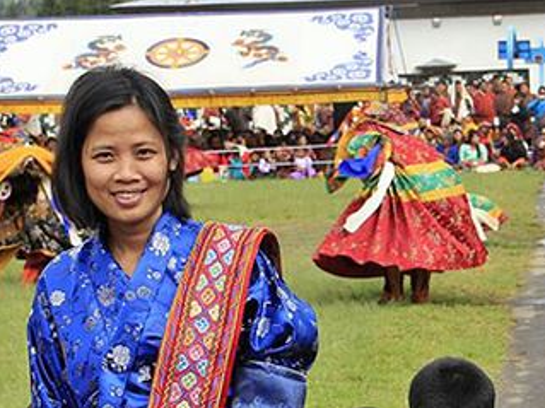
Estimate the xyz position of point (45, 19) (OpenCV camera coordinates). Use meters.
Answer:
(-3.77, -3.07, 30.28)

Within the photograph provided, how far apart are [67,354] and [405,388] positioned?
6552mm

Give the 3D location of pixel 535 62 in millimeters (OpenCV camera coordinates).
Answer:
(10489, -5656, 71906)

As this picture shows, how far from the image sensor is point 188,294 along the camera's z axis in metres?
3.35

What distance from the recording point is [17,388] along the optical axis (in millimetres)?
10498

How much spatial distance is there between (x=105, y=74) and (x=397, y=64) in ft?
115

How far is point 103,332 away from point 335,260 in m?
9.99

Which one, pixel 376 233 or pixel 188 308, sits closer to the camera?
pixel 188 308

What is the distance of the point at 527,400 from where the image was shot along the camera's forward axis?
9.74m

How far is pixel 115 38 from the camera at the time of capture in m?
30.0

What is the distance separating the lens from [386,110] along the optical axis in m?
13.8

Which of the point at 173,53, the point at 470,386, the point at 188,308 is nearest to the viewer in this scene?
the point at 188,308

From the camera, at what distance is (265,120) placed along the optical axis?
132ft

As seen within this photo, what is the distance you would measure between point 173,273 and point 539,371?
752 cm

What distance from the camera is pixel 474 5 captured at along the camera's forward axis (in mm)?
73606

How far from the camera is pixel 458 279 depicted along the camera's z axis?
15.4 meters

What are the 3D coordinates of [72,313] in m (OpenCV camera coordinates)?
(-0.38, 0.21, 3.43)

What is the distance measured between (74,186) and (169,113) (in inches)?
9.2

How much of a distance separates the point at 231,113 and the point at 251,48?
21.5 ft

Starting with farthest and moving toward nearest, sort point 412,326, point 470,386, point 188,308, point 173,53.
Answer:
point 173,53
point 412,326
point 470,386
point 188,308

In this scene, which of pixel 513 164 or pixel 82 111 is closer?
pixel 82 111

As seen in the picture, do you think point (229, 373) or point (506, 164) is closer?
point (229, 373)

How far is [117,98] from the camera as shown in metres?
3.48
